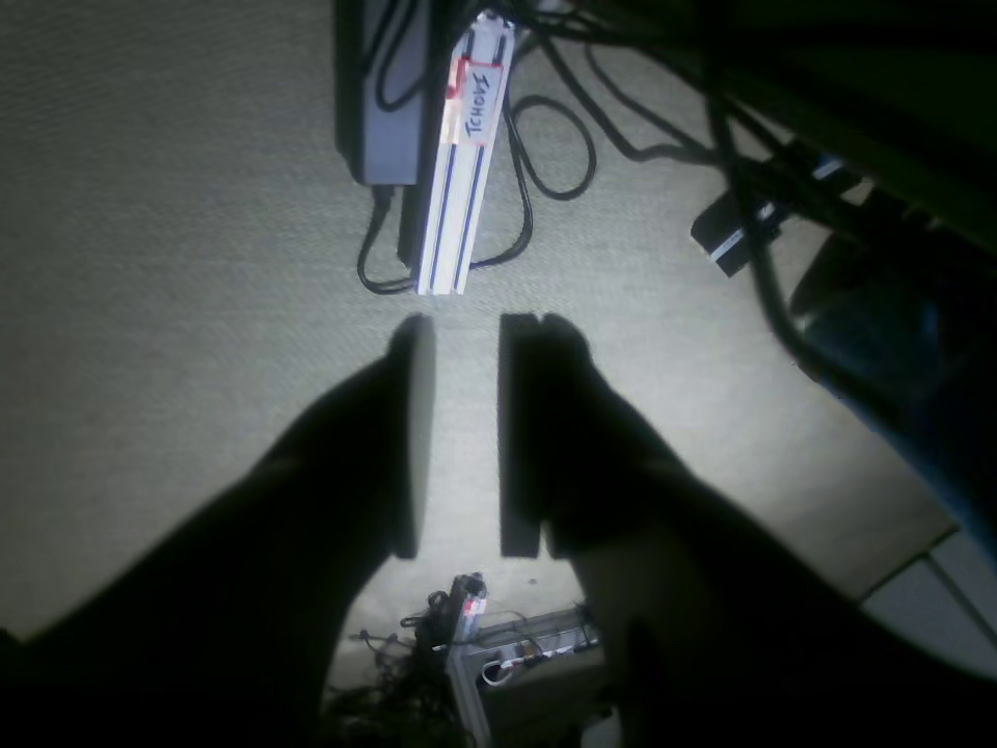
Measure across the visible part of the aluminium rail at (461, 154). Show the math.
Actual span ≈ 5.2 cm
Edges: (437, 149), (490, 160)
Apparent span = √((490 − 437)² + (160 − 149)²) = 54 px
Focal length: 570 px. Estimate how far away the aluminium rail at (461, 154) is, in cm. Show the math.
Depth = focal length × actual span / apparent span = 570 × 5.2 / 54 = 54.9 cm
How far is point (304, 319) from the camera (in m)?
0.708
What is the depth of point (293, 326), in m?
0.711
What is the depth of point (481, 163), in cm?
55.3
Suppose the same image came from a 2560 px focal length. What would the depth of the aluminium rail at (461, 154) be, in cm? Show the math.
Depth = focal length × actual span / apparent span = 2560 × 5.2 / 54 = 246.5 cm
